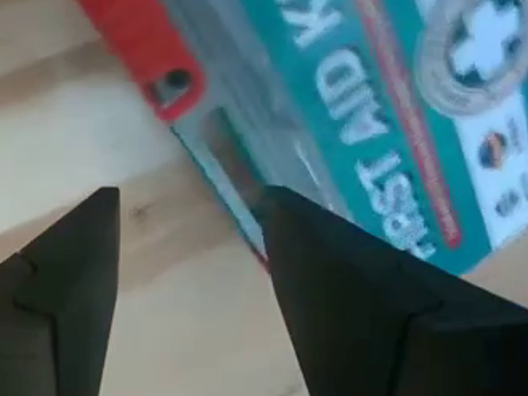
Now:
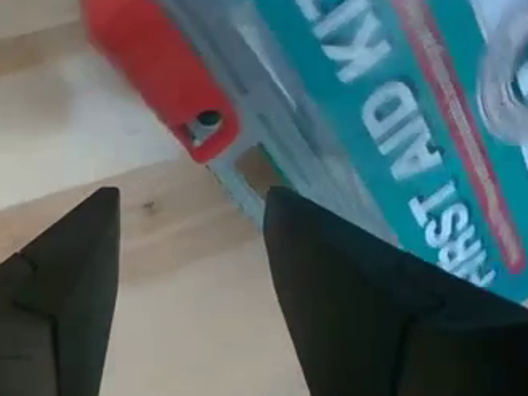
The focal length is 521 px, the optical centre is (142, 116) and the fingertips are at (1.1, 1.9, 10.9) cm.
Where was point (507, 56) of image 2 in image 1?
[442, 35]
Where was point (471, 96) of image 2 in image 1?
[411, 70]
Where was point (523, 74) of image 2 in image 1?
[456, 53]
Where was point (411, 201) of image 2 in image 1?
[359, 168]
